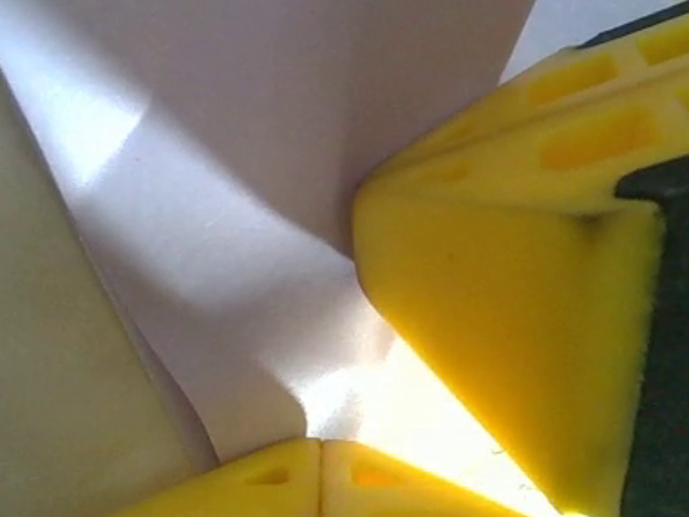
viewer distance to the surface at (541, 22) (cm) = 9.9
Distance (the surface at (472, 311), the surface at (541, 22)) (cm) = 5.0
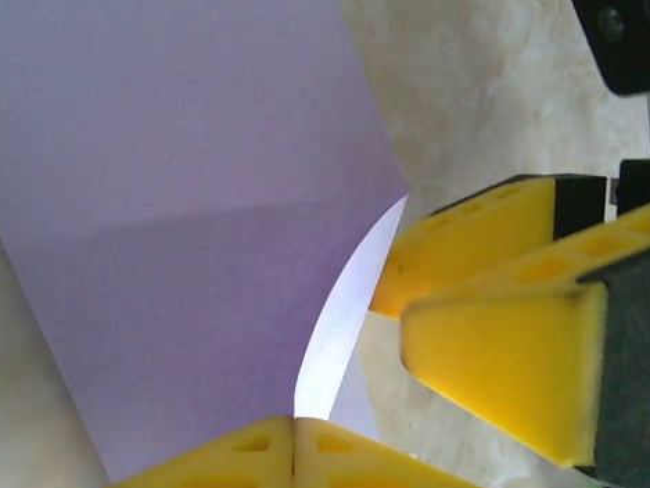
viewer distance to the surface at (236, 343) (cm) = 14.0
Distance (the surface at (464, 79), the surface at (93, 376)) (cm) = 20.8
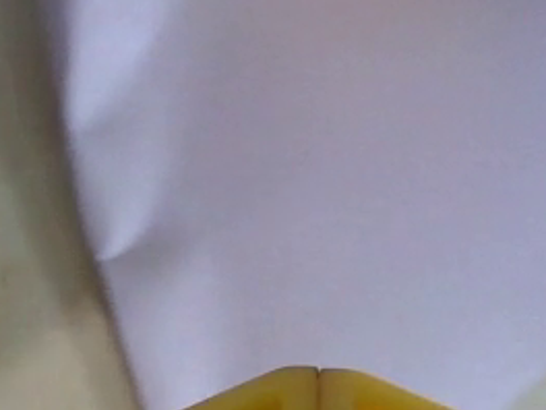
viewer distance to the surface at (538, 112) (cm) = 15.4
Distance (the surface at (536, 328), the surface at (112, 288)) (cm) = 9.9
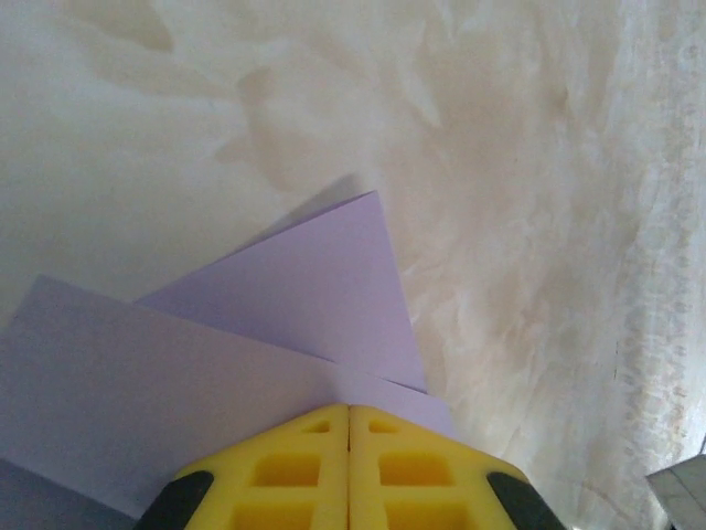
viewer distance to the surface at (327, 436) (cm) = 7.5
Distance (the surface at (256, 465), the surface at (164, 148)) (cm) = 5.2
